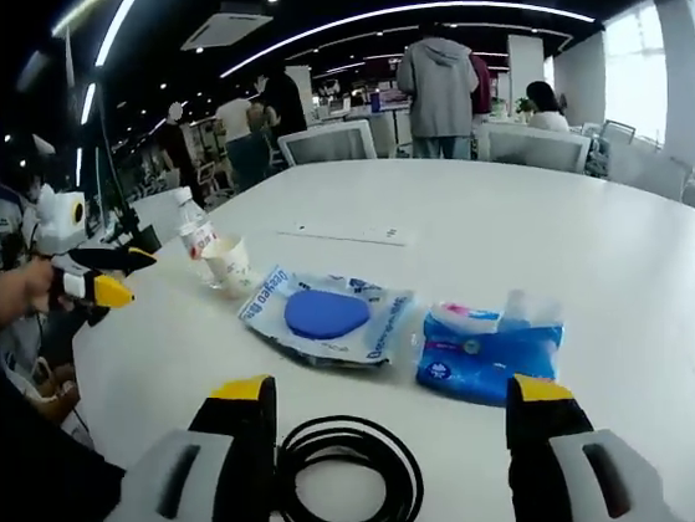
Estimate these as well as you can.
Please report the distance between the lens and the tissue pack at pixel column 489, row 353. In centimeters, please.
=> 20.3 cm
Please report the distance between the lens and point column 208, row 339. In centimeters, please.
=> 33.3 cm
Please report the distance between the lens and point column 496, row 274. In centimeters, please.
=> 32.8 cm
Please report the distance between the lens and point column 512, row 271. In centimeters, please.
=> 32.4 cm
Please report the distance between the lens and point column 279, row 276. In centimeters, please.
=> 38.4 cm
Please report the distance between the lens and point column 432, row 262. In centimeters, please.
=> 38.1 cm
